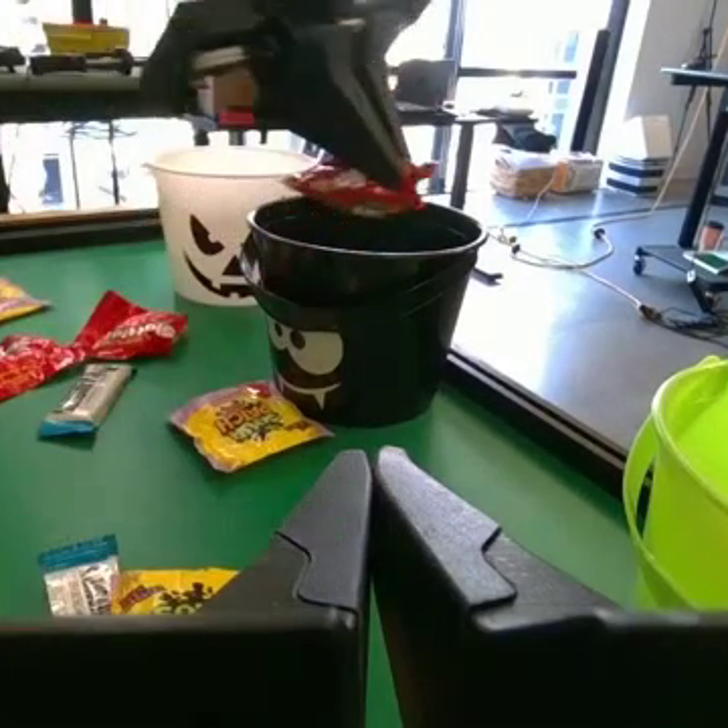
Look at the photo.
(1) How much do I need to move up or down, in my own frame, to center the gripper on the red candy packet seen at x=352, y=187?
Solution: up 0.023 meters
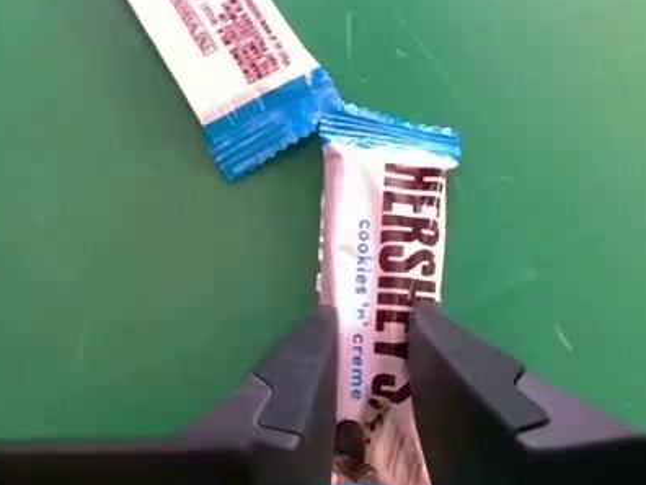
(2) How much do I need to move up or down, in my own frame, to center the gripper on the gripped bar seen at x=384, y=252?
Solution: up 0.014 meters
